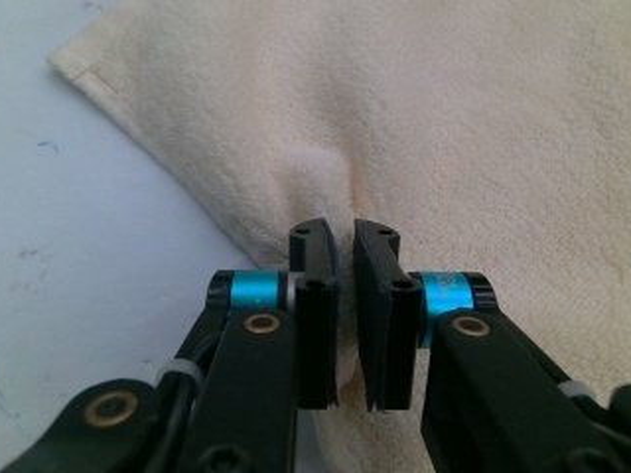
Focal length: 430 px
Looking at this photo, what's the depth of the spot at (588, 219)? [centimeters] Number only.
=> 13
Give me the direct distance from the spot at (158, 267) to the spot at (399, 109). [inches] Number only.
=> 3
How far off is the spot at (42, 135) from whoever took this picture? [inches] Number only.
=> 5
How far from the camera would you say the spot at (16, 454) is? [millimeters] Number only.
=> 90
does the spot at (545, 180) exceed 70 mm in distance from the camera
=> yes
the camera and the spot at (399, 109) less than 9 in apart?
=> yes
